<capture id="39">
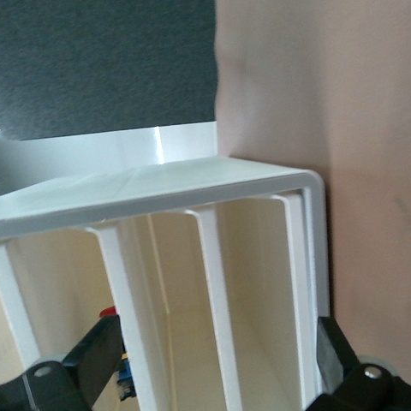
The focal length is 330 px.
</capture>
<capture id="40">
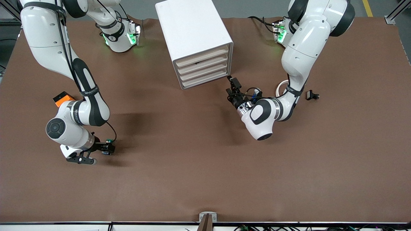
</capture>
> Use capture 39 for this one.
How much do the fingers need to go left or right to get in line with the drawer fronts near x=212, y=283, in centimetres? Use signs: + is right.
-0.9
